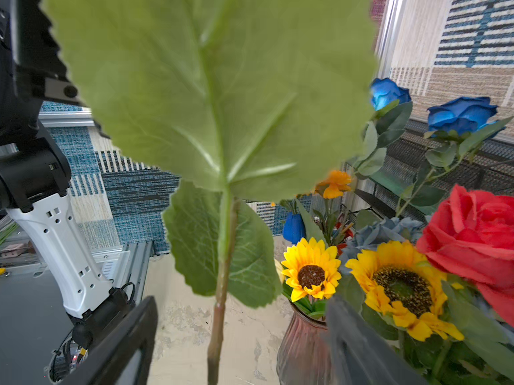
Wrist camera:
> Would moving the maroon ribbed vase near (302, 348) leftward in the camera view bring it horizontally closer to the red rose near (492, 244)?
No.
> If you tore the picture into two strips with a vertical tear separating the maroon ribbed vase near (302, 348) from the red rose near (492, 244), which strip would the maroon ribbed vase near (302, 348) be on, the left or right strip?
Left.
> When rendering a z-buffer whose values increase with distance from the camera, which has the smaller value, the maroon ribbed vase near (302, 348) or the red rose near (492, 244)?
The red rose.
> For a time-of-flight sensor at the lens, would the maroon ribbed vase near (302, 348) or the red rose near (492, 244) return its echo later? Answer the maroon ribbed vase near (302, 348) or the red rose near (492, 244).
The maroon ribbed vase.
